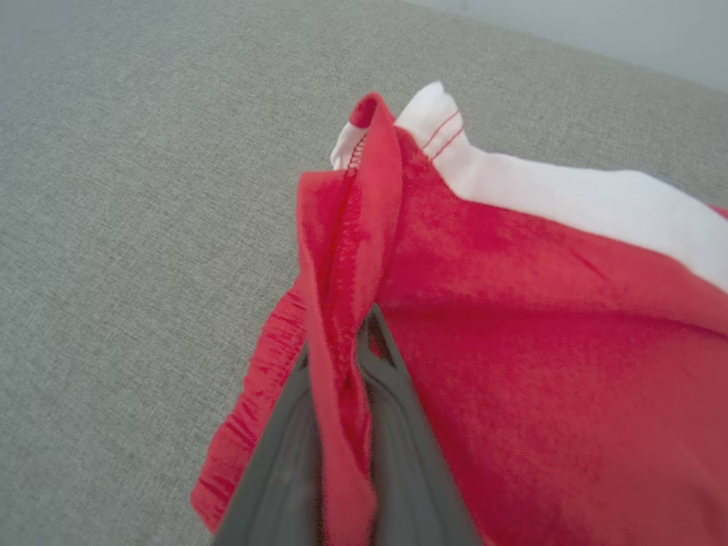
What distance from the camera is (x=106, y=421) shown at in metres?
0.145

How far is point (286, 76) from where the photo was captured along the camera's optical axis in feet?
0.747

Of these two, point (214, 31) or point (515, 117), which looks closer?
point (515, 117)

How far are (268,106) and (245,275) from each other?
0.108m

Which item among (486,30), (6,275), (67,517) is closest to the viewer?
(67,517)

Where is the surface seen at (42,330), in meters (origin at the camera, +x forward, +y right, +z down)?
(0.165, -0.150, 0.026)

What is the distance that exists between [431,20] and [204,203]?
0.196 metres

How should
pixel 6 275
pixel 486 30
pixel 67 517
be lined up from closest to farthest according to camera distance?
pixel 67 517 < pixel 6 275 < pixel 486 30

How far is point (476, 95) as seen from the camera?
0.693 feet

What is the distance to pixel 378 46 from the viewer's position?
0.241 m

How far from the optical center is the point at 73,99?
0.777 feet

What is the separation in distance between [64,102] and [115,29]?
0.270 ft

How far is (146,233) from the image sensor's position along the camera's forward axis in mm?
180

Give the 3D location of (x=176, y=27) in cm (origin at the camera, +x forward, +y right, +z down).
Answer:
(26.8, -13.3, -17.4)

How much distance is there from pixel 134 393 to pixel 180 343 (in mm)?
27

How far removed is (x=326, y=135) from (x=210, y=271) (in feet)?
0.305

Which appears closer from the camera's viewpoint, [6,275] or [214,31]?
[6,275]

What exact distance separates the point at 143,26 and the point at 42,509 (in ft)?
1.016

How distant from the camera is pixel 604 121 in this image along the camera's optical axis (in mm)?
198

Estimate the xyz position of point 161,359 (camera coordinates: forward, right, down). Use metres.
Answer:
(0.152, -0.085, 0.036)

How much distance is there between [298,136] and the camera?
0.660 feet

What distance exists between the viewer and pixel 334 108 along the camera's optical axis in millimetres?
210

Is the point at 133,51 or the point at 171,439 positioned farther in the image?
the point at 133,51
